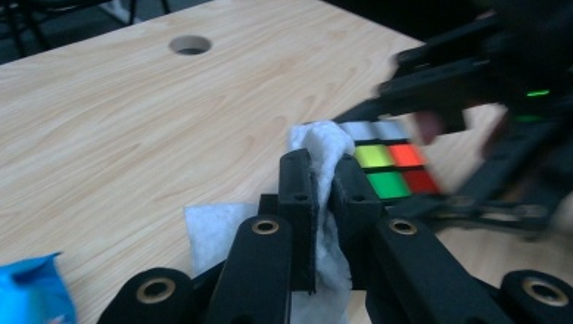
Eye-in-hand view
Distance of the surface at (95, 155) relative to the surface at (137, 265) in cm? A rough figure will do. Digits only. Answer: 11
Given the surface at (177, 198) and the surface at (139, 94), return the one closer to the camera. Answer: surface at (177, 198)
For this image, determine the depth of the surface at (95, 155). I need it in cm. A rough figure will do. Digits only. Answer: 25
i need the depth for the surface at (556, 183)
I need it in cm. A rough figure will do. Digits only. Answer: 11
